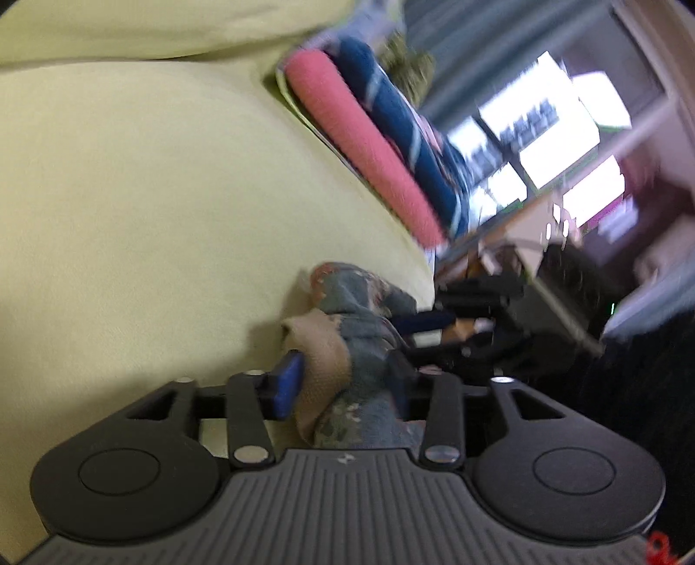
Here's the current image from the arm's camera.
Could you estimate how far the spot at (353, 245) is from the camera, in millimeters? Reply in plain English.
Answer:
392 millimeters from the camera.
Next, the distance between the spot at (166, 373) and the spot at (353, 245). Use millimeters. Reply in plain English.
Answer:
approx 288 millimeters
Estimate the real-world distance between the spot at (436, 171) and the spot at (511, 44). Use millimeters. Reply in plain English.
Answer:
The distance is about 1113 millimeters.
